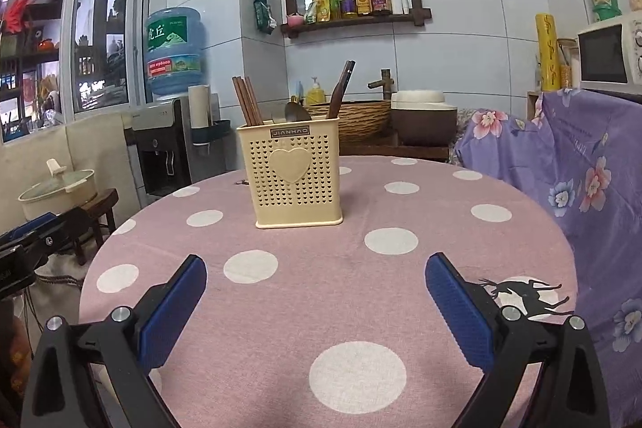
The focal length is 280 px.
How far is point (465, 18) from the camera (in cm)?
102.3
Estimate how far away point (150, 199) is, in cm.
112.2
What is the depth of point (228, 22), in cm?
103.0
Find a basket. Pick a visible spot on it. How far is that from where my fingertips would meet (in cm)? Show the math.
Where the fingertips would meet: pixel (318, 253), depth ≈ 12.9 cm
Basket: pixel (291, 160), depth ≈ 37.4 cm
Ahead = object depth − fingertip depth = 37.4 − 12.9 = 24.5 cm
Right of the fingertips ≈ -3.4 cm
Down from the fingertips ≈ -6.0 cm
Straight-line distance = √(ahead² + right² + down²) = √(24.5² + (-3.4)² + (-6.0)²) = 25.5 cm
